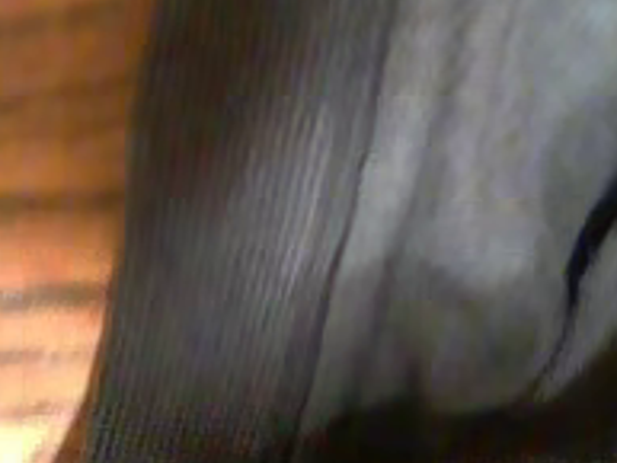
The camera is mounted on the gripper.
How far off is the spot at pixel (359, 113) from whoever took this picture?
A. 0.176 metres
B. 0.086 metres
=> B
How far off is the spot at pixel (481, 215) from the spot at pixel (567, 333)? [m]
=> 0.017 metres
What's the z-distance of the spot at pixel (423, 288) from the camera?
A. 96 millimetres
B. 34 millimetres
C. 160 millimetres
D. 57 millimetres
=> A
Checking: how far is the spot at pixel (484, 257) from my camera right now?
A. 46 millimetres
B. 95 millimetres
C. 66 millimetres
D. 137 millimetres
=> B
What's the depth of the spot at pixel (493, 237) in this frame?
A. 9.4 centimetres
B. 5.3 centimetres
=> A
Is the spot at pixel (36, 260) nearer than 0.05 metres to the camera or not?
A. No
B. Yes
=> A
